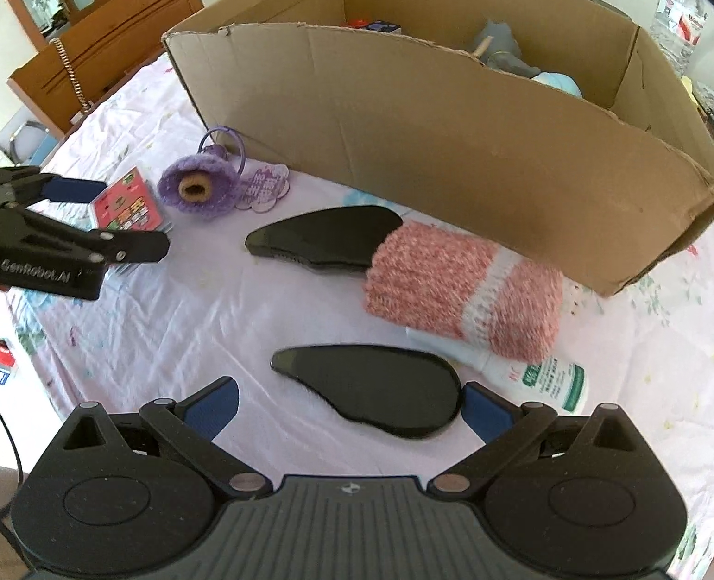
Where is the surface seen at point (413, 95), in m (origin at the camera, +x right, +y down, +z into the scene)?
(0.022, -0.076, 0.118)

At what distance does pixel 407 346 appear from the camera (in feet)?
0.526

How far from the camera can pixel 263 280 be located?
0.596ft

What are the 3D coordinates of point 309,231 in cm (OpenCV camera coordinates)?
(-2.5, -3.0, 17.7)

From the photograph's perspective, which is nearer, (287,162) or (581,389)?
(581,389)

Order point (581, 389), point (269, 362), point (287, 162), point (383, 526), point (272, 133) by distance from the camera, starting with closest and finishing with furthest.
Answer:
point (383, 526) < point (581, 389) < point (269, 362) < point (272, 133) < point (287, 162)

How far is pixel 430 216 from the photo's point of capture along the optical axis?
0.188 meters

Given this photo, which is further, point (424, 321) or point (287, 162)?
point (287, 162)

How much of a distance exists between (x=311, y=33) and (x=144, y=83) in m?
0.361

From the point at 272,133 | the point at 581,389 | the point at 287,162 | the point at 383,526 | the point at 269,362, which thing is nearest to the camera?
the point at 383,526

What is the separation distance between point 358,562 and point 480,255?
107 millimetres

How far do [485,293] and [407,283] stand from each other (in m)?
0.029

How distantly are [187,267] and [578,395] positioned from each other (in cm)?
21.9

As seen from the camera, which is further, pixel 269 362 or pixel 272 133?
pixel 272 133

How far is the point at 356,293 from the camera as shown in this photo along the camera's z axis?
0.572 feet

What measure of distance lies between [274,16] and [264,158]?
0.128 m

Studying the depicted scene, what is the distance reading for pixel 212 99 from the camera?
0.575 feet

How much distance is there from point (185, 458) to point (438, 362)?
112mm

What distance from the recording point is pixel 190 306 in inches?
7.04

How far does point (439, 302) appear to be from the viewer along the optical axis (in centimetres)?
12.3

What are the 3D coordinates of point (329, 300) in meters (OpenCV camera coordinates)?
(-0.014, 0.005, 0.174)

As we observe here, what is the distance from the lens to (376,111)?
0.445ft

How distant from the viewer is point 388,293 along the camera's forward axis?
131mm
